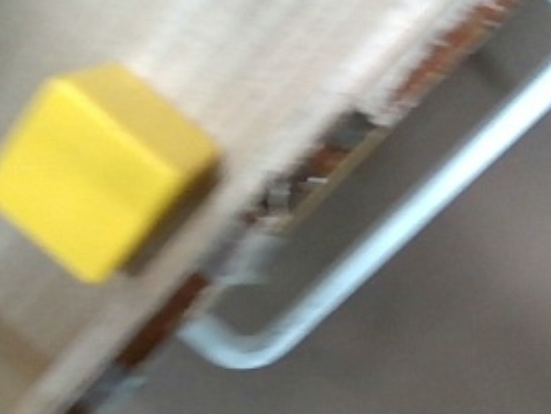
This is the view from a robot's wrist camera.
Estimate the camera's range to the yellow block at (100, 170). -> 24.4 cm
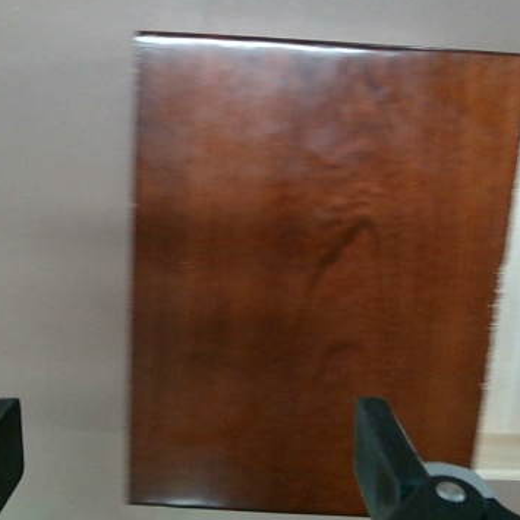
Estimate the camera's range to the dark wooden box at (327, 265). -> 38.7 cm
